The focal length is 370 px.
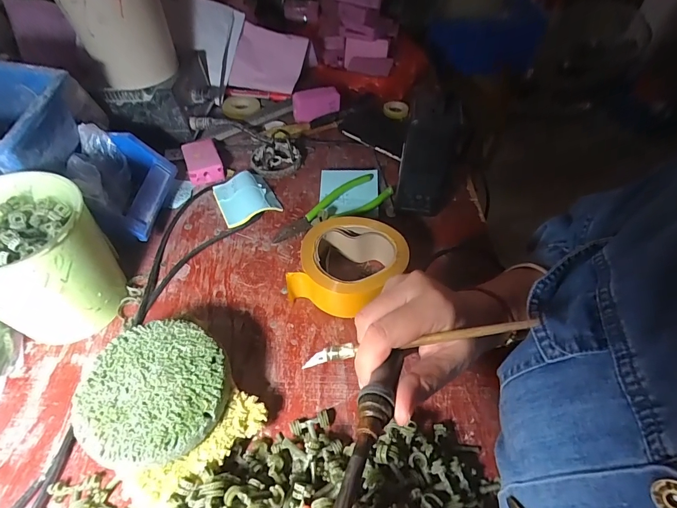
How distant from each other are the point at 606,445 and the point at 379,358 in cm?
12.6

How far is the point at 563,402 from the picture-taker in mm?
216

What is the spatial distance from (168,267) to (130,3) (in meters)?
0.30

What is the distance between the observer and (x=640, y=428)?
18.5 centimetres

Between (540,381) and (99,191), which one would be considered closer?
(540,381)

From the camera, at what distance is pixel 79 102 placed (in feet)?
1.42

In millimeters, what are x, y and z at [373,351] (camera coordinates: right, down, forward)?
(22, 62, 235)

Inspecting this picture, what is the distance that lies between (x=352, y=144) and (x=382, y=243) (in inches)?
9.26

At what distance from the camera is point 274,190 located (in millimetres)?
501

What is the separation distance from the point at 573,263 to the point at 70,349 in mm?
441

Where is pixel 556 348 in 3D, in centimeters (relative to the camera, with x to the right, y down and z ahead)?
(13.6, 5.9, 23.0)

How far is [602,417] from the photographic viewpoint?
0.20 m

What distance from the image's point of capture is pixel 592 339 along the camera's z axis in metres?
0.22

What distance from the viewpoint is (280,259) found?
0.42 meters

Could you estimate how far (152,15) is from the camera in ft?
1.45

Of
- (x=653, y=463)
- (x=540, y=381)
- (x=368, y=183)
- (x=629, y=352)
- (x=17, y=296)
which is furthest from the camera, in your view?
(x=368, y=183)

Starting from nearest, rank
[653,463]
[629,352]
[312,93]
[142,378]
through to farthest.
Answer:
[653,463]
[629,352]
[142,378]
[312,93]

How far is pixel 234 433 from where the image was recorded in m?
0.28

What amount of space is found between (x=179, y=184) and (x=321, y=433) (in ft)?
1.21

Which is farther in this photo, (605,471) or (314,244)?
(314,244)

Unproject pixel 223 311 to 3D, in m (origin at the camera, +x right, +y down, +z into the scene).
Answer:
(-0.118, 0.059, 0.377)

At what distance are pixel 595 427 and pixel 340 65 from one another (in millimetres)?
718

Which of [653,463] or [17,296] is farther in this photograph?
[17,296]
